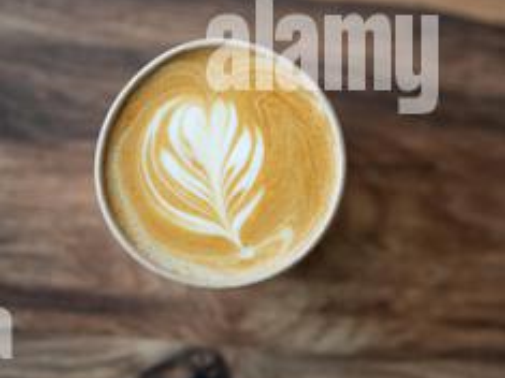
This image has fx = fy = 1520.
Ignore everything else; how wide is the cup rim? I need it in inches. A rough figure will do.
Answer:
4
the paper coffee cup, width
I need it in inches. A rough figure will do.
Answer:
4
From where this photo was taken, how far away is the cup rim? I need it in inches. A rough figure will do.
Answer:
22
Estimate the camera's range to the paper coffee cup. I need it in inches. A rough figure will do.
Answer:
22
